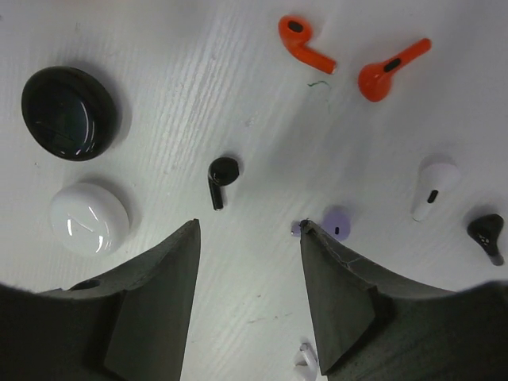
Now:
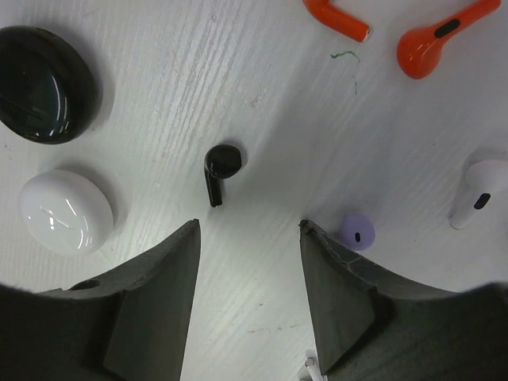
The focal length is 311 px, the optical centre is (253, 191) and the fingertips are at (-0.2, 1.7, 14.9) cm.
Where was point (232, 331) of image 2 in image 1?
[233, 322]
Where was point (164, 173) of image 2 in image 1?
[174, 182]
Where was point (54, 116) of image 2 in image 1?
[83, 137]
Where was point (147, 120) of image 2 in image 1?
[159, 138]
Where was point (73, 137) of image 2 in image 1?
[96, 155]
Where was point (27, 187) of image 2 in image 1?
[55, 198]
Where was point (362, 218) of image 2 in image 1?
[340, 214]
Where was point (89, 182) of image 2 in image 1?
[108, 192]
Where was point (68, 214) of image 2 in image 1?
[91, 221]
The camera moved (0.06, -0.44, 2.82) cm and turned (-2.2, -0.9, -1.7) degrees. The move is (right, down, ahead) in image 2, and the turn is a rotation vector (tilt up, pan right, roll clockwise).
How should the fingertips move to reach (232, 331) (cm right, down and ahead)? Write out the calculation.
Match in image 1: (233, 322)
Lens distortion: small
With the camera's turn undone = (233, 322) rotated by (2.2, 0.9, 1.7) degrees = (235, 307)
Disparity in y = 307 - 331 = -24 px
Pixels from centre = 307 - 191 = 116 px
Depth = (focal length × move down - pixels from centre × move ahead) / disparity = (311 × (-0.44) - 116 × 2.82) / (-24) = (-136.84 - 327.12) / (-24) = -463.96 / (-24) = 19.3 cm
Right of the camera = (x - centre x) × depth / focal length = (232 - 253) × 19.3 / 311 = -1.3 cm
Down from the camera = (y - centre y) × depth / focal length = (331 - 191) × 19.3 / 311 = 8.7 cm
From the fingertips = (right, down, depth) - fingertips = (-1.3, 8.7, 19.3) - (-0.2, 1.7, 14.9) = (-1.1, 7.0, 4.4) cm
Between the fingers? no
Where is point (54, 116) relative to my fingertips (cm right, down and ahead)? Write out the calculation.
Match in image 1: (83, 137)
Lens distortion: small
With the camera's turn undone = (83, 137) rotated by (2.2, 0.9, 1.7) degrees = (90, 120)
Disparity in x = 90 - 54 = 36 px
Pixels from centre = 90 - 253 = -163 px
Depth = (focal length × move right - pixels from centre × move ahead) / disparity = (311 × 0.06 - (-163) × 2.82) / 36 = (18.66 - (-459.66)) / 36 = 478.32 / 36 = 13.3 cm
Right of the camera ≈ -8.7 cm
Down from the camera ≈ -3.3 cm
From the fingertips = (right, down, depth) - fingertips = (-8.7, -3.3, 13.3) - (-0.2, 1.7, 14.9) = (-8.5, -5.0, -1.6) cm
Between the fingers? no
